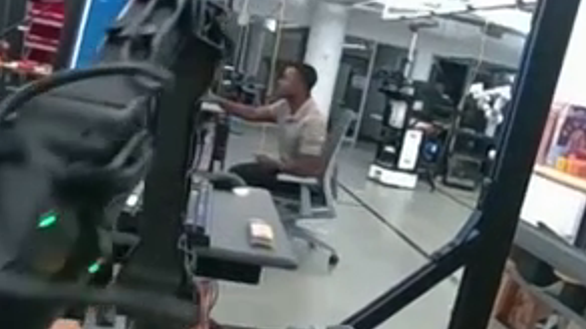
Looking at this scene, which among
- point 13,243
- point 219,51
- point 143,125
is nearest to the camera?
point 13,243

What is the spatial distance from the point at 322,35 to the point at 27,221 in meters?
5.078

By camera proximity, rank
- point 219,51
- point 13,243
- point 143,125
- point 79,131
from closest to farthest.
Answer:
point 13,243, point 79,131, point 143,125, point 219,51

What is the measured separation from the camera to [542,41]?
70.1 cm

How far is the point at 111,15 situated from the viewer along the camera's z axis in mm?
977

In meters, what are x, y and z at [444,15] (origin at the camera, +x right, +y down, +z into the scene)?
(1.147, -1.124, 5.169)

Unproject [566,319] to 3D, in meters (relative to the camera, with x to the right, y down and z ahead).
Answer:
(1.240, 0.708, 2.935)

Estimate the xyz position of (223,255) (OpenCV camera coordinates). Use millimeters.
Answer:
(-117, 154, 1079)

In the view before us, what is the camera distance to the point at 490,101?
5.203 metres

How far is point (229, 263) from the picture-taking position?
108.3 cm

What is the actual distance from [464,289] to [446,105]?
4.597m

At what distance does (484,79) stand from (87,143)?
16.914ft

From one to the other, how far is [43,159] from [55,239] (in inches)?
1.54

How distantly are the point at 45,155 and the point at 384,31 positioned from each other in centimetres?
507.2

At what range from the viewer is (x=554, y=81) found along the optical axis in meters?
0.707

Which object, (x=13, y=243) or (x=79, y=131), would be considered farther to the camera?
(x=79, y=131)

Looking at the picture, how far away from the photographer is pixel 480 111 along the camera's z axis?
5178mm

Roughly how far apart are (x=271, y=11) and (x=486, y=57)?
5.565 ft

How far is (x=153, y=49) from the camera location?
0.476 m

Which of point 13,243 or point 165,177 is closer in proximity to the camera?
point 13,243

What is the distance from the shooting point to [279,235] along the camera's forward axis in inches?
48.22

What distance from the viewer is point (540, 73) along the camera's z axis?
27.78 inches
